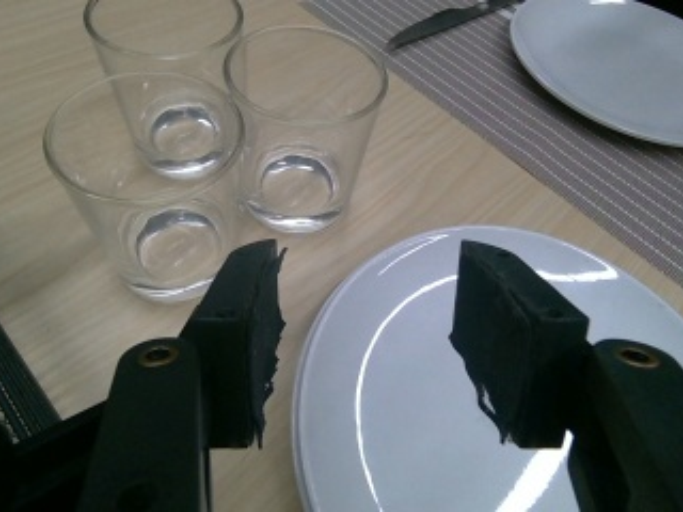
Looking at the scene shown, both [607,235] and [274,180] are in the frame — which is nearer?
[274,180]

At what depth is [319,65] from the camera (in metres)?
0.24

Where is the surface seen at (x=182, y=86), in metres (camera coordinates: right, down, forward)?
(-0.069, -0.073, 0.198)

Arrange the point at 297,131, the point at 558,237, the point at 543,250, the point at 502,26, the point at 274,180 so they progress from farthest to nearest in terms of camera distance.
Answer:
the point at 502,26
the point at 558,237
the point at 543,250
the point at 274,180
the point at 297,131

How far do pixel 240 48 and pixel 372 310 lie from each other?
0.14 m

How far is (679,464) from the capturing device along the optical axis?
2.05 inches

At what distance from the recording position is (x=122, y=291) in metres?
0.23

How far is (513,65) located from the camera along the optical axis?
1.256 feet

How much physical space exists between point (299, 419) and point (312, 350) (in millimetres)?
29

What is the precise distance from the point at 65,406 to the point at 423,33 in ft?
1.20

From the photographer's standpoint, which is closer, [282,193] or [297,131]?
[297,131]

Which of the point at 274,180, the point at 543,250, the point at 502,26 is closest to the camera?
the point at 274,180

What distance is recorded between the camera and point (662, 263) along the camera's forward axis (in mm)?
285

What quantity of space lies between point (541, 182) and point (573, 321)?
10.35 inches

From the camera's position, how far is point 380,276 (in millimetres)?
230

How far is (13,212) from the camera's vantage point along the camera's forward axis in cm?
24.6

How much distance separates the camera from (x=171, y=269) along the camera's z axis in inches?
7.96

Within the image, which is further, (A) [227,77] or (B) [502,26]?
(B) [502,26]

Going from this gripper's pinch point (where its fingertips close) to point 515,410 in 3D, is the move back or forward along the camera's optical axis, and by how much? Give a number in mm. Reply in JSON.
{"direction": "back", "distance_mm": 34}

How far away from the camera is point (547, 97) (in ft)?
1.19

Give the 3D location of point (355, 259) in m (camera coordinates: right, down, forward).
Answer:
(0.007, 0.002, 0.257)

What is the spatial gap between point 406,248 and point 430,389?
70 mm

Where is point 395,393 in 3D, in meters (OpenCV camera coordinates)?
(0.025, 0.063, 0.212)

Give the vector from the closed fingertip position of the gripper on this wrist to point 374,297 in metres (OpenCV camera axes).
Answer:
(0.009, 0.013, 0.112)

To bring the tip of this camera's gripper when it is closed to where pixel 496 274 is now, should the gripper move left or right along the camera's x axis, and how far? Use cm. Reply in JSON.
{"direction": "right", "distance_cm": 2.3}

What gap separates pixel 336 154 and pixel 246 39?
0.07 meters

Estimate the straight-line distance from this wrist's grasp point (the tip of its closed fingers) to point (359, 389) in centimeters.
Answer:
10.6
